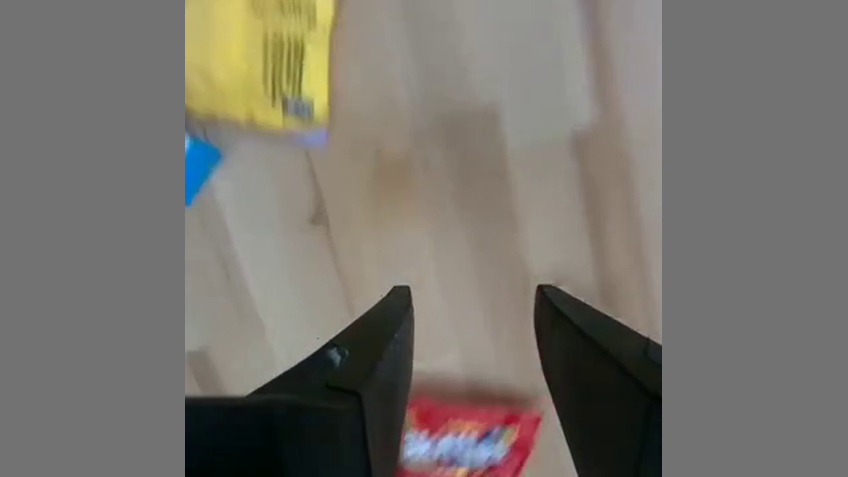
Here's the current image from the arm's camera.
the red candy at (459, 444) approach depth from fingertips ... 7.2 centimeters
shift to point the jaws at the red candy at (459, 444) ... Left: 0.2 centimeters, down: 12.1 centimeters
